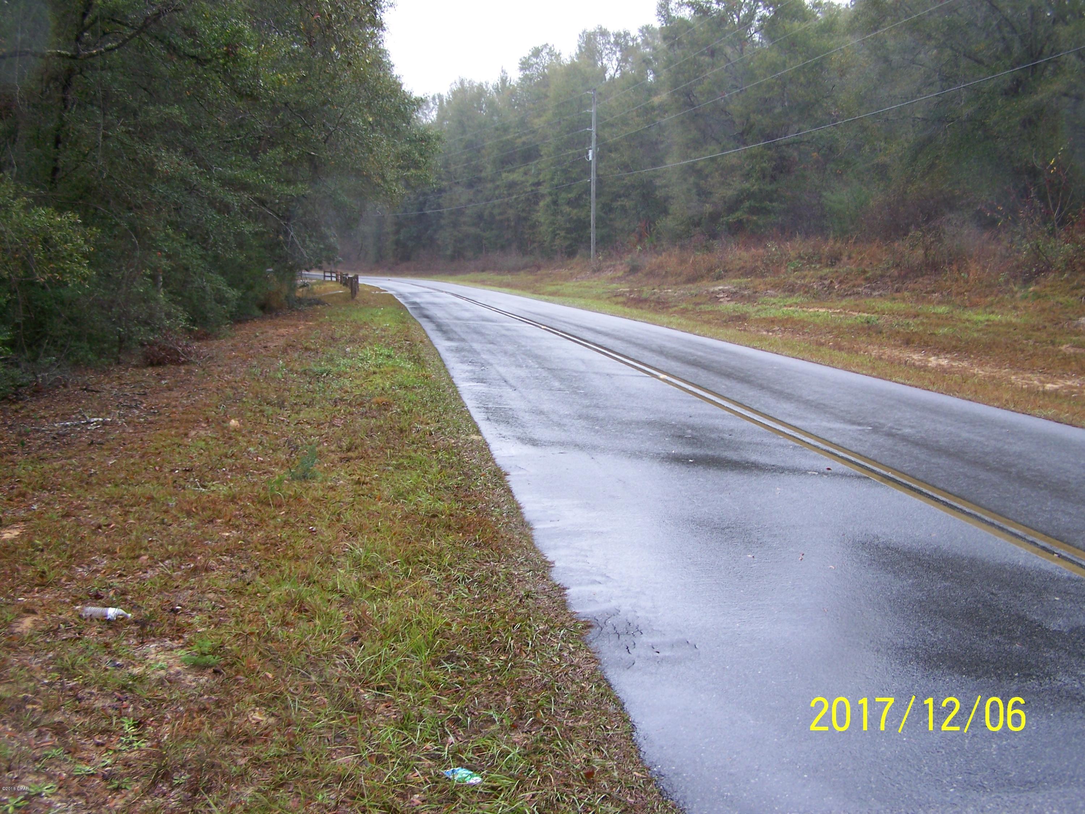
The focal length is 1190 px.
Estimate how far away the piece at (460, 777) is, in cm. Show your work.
Opposite edges: (443, 771), (482, 780)
Real span ≈ 12.1 cm
Span in the image = √((482 − 443)² + (780 − 771)²) = 40 px
Depth = focal length × real span / span in the image = 1190 × 12.1 / 40 = 360.0 cm
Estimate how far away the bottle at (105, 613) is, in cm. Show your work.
Opposite edges: (79, 613), (131, 615)
Real span ≈ 22.3 cm
Span in the image = √((131 − 79)² + (615 − 613)²) = 52 px
Depth = focal length × real span / span in the image = 1190 × 22.3 / 52 = 510.3 cm
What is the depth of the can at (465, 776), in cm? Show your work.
Opposite edges: (443, 771), (482, 780)
Real span ≈ 12.0 cm
Span in the image = √((482 − 443)² + (780 − 771)²) = 40 px
Depth = focal length × real span / span in the image = 1190 × 12.0 / 40 = 357.0 cm
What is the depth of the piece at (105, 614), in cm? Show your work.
Opposite edges: (79, 613), (131, 615)
Real span ≈ 22.5 cm
Span in the image = √((131 − 79)² + (615 − 613)²) = 52 px
Depth = focal length × real span / span in the image = 1190 × 22.5 / 52 = 514.9 cm
